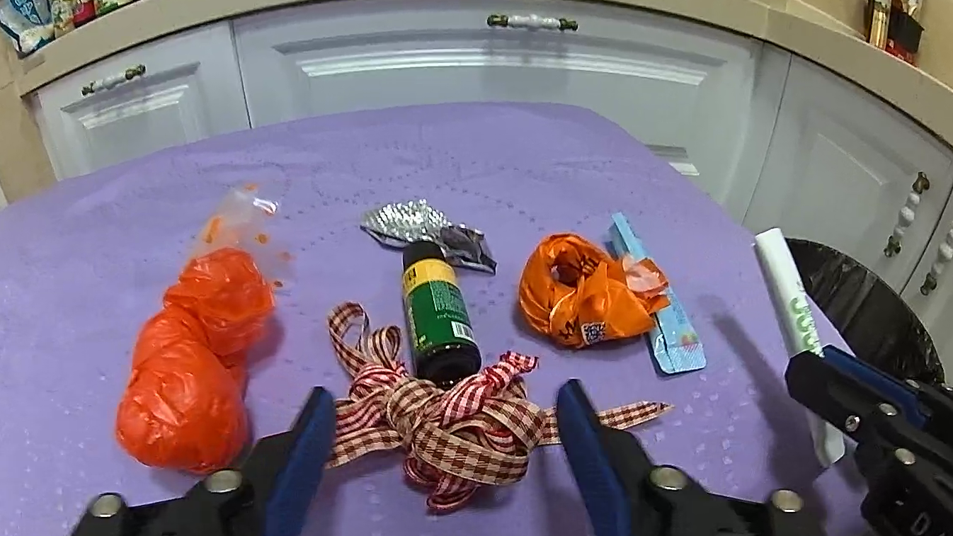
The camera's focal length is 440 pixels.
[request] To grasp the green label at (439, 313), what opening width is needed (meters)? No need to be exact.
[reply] 0.02 m.
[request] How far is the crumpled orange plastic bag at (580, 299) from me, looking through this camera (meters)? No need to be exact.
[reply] 0.16 m.
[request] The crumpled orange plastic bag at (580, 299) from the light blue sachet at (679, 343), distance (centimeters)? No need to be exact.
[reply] 5 cm.
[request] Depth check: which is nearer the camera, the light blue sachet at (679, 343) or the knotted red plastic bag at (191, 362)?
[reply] The knotted red plastic bag.
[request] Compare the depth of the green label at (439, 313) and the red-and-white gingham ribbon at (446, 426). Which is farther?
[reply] The green label.
